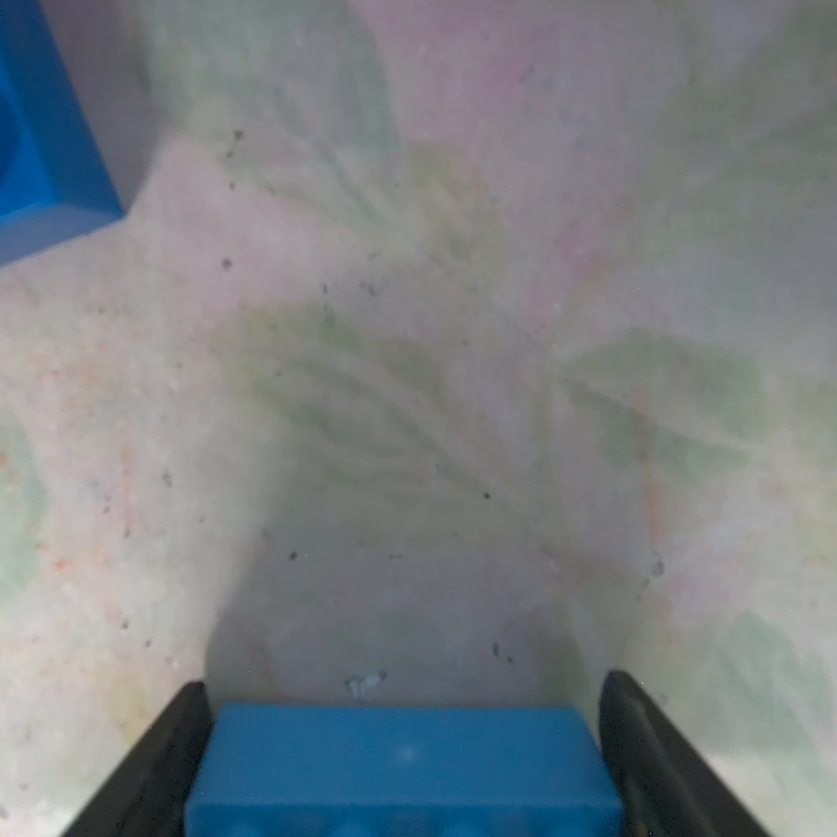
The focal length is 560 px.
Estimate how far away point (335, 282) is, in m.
0.087
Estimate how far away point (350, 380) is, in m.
0.090
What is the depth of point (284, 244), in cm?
8.6
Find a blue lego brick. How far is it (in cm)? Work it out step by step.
Location: (313, 782)
Endpoints: (195, 782), (611, 782)
Size in the image = 611 - 195 = 416 px
Actual size ≈ 6.1 cm
Depth = focal length · actual size / size in the image = 560 · 6.1 / 416 = 8.2 cm
